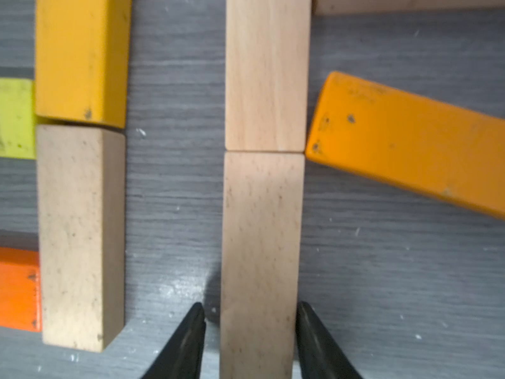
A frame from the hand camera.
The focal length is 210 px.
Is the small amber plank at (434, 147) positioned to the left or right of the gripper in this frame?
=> Should be right.
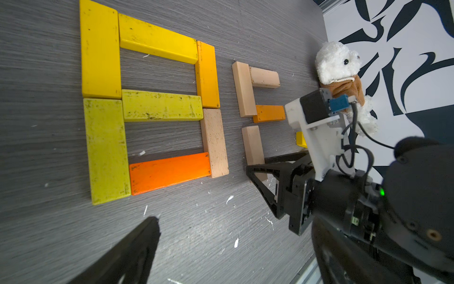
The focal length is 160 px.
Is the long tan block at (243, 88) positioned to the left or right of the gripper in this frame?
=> Should be right.
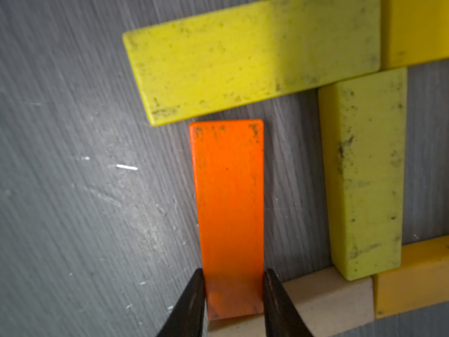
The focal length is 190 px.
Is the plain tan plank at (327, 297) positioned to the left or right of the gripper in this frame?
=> Should be right.
